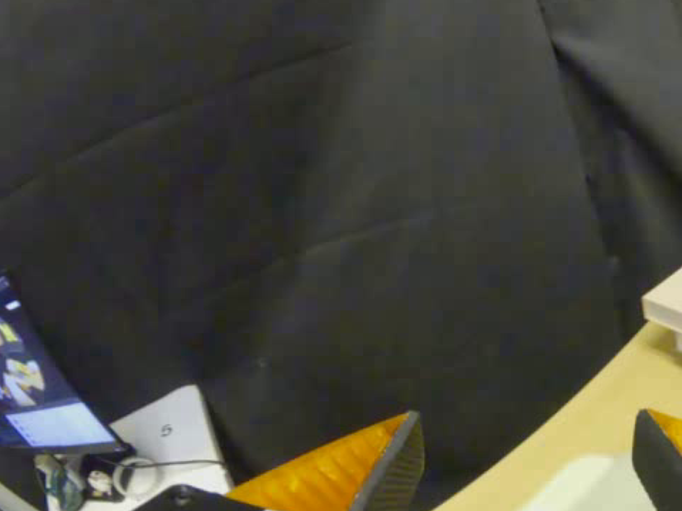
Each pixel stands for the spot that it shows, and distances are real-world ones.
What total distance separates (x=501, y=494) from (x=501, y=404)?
1.558 feet

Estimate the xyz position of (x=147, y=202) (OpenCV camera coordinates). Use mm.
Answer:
(-339, -85, 716)

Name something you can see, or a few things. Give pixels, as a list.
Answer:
- monitor [4, 366]

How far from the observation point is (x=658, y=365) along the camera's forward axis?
0.506m

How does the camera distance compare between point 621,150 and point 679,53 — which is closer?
point 679,53

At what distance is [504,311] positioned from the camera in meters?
0.834

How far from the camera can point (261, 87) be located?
27.22 inches

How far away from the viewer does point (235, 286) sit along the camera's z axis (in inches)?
30.28

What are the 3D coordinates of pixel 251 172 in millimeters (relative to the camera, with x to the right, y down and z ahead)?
(-153, -143, 726)

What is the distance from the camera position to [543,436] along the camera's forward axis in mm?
505

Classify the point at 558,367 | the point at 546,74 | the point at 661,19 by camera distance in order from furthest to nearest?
the point at 558,367, the point at 546,74, the point at 661,19

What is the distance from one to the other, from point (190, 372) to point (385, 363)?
37.4cm

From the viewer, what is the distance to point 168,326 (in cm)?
77.3

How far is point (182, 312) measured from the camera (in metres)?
0.770

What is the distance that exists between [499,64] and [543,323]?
59.1 cm

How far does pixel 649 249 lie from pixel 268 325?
2.515ft

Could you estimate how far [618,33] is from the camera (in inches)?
24.84
